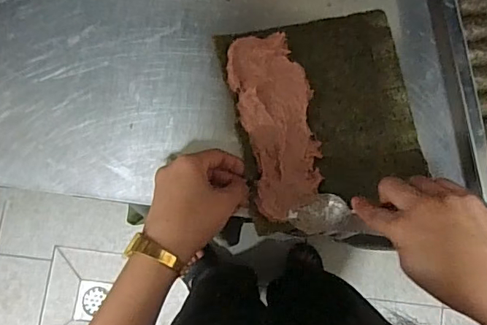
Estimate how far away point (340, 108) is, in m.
0.452
